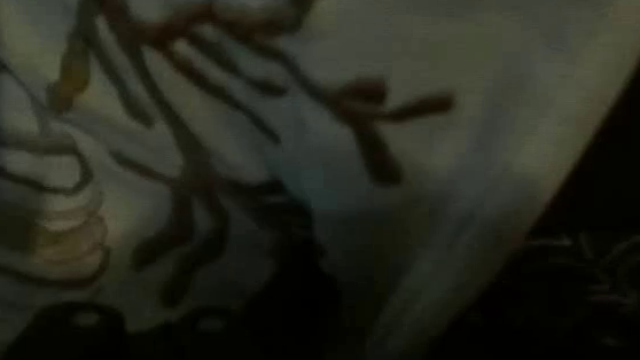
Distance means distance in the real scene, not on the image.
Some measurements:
Prompt: Give me the direct distance from point column 143, row 337 to point column 364, row 242.
Response: Close to 35 mm.

Prompt: Find the distance between point column 143, row 337 and the camera.
Response: Somewhere near 120 mm.

Prompt: What's the range from the camera to point column 302, row 214?
Response: Somewhere near 133 mm.

